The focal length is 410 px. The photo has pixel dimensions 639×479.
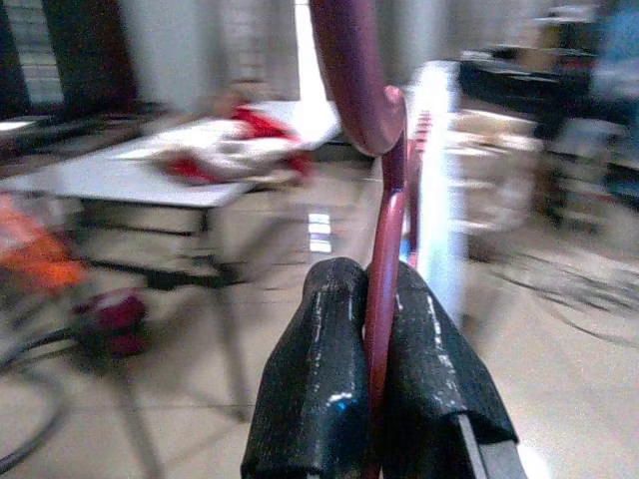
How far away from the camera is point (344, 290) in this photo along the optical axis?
0.238 feet

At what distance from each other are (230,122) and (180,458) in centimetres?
83.1

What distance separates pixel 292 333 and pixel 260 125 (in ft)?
3.390

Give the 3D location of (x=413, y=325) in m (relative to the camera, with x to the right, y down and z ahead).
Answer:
(0.015, 0.015, 0.066)

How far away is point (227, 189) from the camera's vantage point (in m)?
0.902

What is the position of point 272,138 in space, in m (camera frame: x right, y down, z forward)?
(-0.123, -0.239, 0.983)

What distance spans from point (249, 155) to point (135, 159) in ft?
1.222

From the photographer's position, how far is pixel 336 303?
0.069 m

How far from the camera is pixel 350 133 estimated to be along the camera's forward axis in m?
0.065

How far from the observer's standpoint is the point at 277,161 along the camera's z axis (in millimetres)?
1002

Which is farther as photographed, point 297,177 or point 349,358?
point 297,177

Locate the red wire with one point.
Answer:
(384, 260)

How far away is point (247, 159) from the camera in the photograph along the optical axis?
0.929 metres

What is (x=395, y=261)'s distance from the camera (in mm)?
75

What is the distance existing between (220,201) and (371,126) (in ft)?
2.703

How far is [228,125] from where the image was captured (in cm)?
103.6

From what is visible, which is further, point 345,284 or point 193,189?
point 193,189
